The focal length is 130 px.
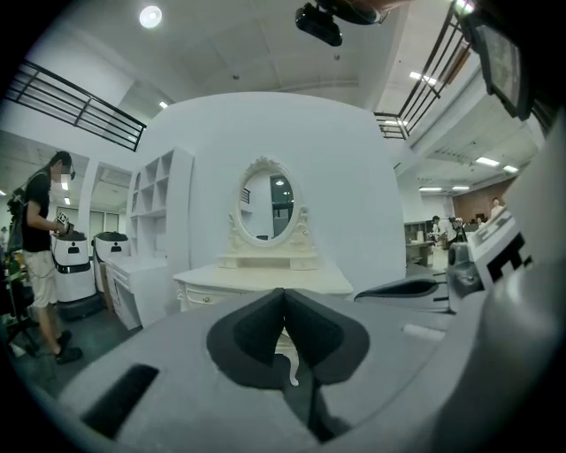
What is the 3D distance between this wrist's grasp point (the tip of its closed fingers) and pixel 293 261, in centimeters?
71.5

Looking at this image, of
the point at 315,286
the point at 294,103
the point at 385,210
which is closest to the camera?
the point at 315,286

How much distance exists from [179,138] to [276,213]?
175.5cm

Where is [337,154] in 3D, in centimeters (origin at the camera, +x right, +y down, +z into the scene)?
(41.9, -53.8, 92.2)

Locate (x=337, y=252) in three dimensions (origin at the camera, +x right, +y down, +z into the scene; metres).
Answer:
(0.374, 0.197, 0.870)

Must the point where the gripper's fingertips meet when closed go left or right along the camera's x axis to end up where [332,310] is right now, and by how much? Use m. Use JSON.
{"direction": "right", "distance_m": 0.021}

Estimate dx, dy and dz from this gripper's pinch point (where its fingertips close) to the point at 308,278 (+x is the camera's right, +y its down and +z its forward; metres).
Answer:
(0.117, 0.217, 0.522)

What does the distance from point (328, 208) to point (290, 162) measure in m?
0.46

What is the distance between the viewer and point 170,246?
966 millimetres

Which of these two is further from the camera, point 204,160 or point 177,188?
point 204,160

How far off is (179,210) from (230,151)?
2.433ft

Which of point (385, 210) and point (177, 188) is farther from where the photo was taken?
point (177, 188)

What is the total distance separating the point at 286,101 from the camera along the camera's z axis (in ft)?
3.46

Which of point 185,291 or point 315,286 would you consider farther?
point 185,291

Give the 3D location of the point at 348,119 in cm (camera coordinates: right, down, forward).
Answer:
(57.0, -92.3, 92.5)

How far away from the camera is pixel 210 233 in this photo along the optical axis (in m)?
1.11

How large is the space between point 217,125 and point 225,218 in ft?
3.61

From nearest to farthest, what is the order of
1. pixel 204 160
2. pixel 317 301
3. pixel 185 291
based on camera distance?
1. pixel 317 301
2. pixel 185 291
3. pixel 204 160

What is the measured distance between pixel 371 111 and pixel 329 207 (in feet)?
3.50

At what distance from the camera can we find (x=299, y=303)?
82 mm

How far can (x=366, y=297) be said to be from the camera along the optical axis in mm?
126

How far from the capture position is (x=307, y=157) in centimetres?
96.5

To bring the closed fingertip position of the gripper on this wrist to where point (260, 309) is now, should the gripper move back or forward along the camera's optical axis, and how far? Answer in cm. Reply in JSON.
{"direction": "back", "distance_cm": 3.5}

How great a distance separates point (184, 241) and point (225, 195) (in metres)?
0.62

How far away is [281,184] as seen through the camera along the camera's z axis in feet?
3.34

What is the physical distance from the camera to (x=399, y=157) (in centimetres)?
244.6

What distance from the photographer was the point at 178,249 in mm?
1041
